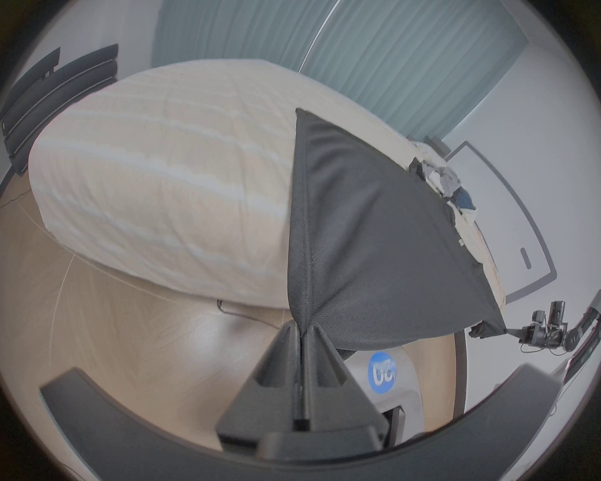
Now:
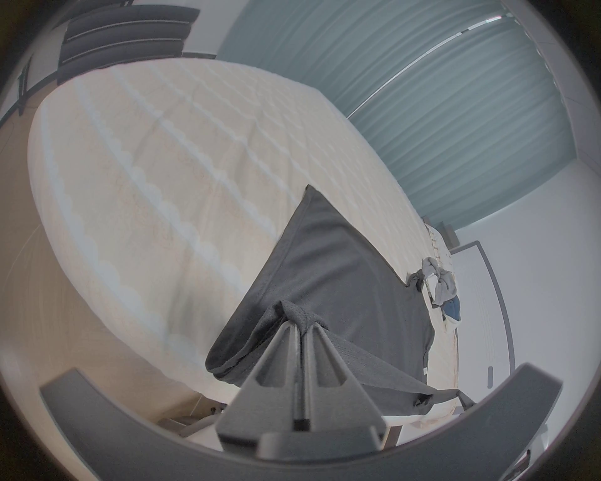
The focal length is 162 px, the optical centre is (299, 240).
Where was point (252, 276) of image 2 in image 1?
[290, 157]
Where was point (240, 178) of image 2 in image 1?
[248, 113]
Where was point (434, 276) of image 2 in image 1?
[435, 173]
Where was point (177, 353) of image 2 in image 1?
[259, 207]
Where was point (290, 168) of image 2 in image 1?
[278, 106]
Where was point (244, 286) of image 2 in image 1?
[288, 162]
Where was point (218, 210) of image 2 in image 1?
[246, 128]
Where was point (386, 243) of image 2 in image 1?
[379, 147]
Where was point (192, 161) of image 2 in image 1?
[210, 111]
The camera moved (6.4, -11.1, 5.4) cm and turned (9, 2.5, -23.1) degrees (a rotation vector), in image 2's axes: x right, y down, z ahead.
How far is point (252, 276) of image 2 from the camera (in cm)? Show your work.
Match in image 1: (290, 157)
Lens distortion: too large to triangulate
Estimated depth ≈ 15.9 cm
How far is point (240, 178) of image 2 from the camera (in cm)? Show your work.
Match in image 1: (248, 113)
Lens distortion: too large to triangulate
Estimated depth ≈ 19.3 cm
